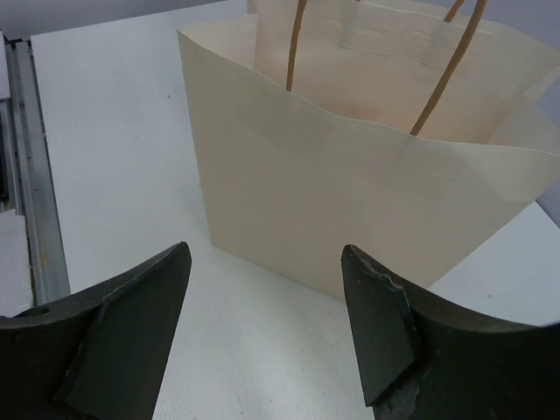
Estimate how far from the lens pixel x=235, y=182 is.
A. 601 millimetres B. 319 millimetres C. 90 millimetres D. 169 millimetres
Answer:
B
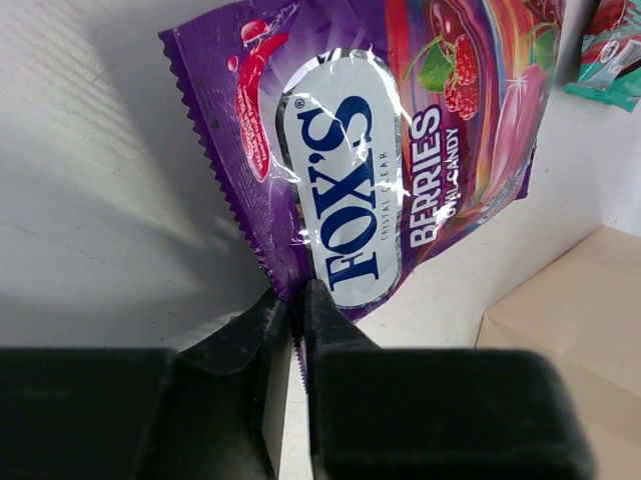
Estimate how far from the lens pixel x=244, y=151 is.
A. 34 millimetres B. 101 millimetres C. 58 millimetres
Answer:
B
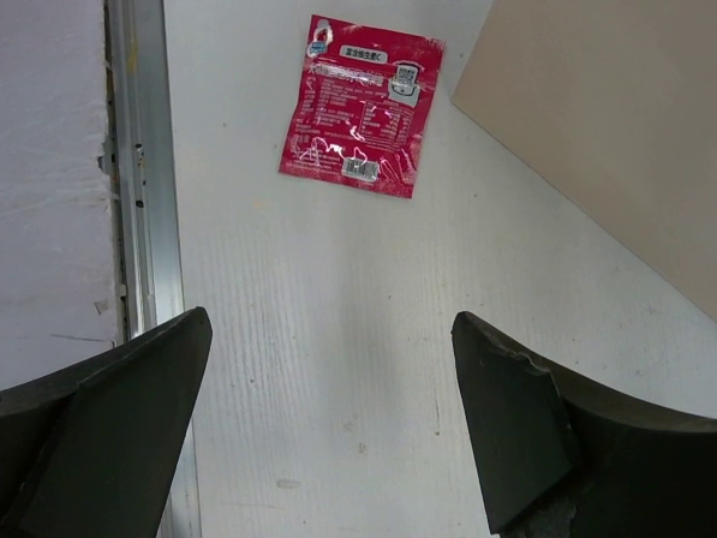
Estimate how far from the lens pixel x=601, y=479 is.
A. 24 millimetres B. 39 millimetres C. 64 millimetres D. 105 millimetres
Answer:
C
